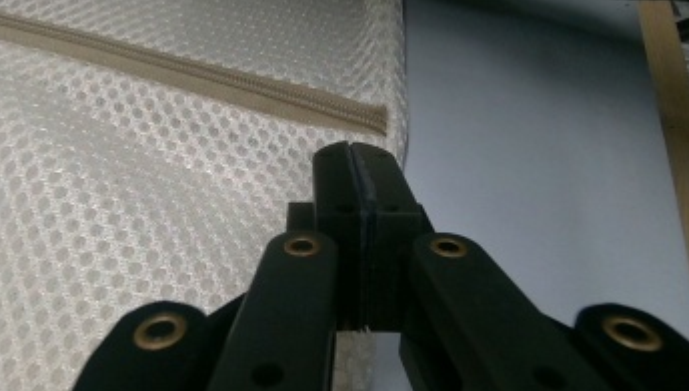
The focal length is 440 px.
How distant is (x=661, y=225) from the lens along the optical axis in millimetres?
124

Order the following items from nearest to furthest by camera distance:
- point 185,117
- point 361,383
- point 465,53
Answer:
1. point 361,383
2. point 185,117
3. point 465,53

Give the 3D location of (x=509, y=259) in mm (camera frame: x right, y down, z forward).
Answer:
(42, 16, 114)

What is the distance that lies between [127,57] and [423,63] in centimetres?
9.1

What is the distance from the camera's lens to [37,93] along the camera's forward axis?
11.2 centimetres

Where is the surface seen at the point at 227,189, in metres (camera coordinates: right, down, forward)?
(-0.029, -0.001, 0.106)

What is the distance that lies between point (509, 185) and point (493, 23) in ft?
0.22

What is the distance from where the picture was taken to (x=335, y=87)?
125mm

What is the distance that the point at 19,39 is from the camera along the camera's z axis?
12.0cm

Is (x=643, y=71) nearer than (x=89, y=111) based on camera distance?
No

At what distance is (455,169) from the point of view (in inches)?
4.91

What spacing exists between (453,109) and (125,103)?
94 mm

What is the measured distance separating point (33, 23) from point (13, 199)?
60 millimetres

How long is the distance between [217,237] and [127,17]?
3.16 inches

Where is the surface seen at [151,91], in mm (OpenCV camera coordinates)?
(-51, -28, 112)

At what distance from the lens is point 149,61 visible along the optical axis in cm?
12.1

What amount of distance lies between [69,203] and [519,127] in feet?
0.41

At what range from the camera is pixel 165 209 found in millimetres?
101

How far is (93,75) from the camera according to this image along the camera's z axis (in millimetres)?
115

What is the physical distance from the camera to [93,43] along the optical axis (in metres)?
0.12

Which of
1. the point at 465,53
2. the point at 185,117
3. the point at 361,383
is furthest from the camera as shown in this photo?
the point at 465,53

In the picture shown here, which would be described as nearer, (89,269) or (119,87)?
(89,269)
